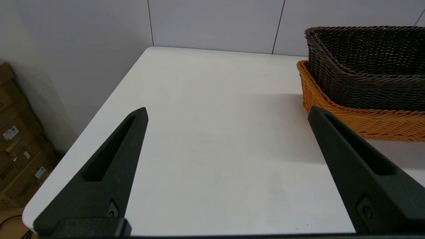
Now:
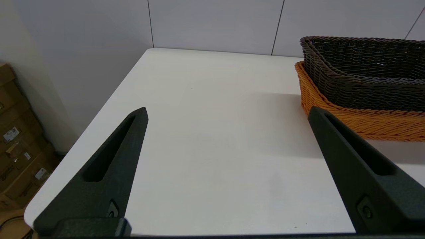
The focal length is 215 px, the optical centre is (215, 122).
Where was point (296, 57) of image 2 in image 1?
[297, 56]
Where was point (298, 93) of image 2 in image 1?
[300, 92]
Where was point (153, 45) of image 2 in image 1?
[153, 44]
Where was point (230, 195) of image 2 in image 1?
[231, 195]
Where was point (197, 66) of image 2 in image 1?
[197, 65]
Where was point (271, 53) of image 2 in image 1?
[272, 52]
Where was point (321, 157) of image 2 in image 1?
[322, 159]
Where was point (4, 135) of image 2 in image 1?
[4, 134]
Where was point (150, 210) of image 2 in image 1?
[150, 211]
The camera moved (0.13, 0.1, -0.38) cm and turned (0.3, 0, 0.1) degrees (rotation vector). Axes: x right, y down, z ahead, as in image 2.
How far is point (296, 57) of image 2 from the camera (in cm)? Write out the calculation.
Same point in image 1: (297, 56)
Lens distortion: small
Without the rotation = (297, 56) rotated by (-0.3, 0, -0.1) degrees = (297, 57)
Parallax in x = 297 - 296 = 1 px, too small to triangulate
Estimated depth ≈ 71.4 cm
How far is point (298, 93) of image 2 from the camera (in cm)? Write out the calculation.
Same point in image 1: (300, 92)
Lens distortion: small
Without the rotation = (300, 92) rotated by (-0.3, 0, -0.1) degrees = (300, 93)
Parallax in x = 300 - 298 = 2 px, too small to triangulate
Estimated depth ≈ 54.2 cm
